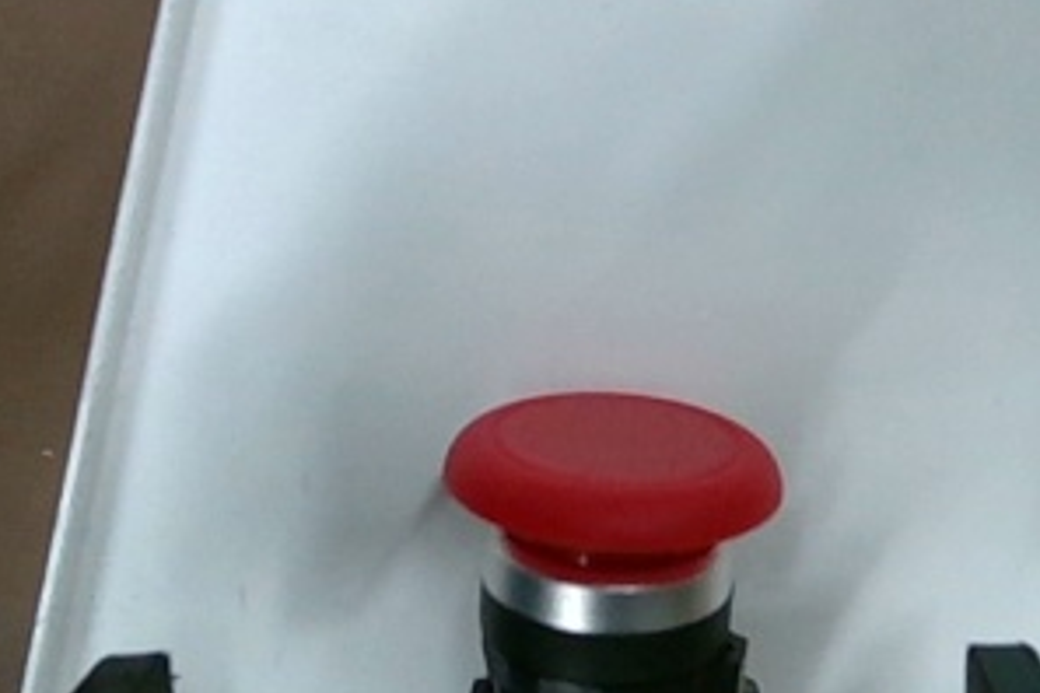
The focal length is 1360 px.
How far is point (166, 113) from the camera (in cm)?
17.3
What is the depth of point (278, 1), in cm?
17.2
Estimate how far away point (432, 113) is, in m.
0.18
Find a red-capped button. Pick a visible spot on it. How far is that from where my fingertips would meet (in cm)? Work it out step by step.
Where the fingertips would meet: at (570, 673), depth ~ 16.4 cm
Red-capped button: at (600, 481), depth ~ 15.3 cm
Ahead = object depth - fingertip depth = 15.3 - 16.4 = -1.1 cm
Right of the fingertips ~ 0.4 cm
Down from the fingertips ~ -2.6 cm
Straight-line distance = sqrt(ahead**2 + right**2 + down**2) = sqrt((-1.1)**2 + 0.4**2 + (-2.6)**2) = 2.9 cm
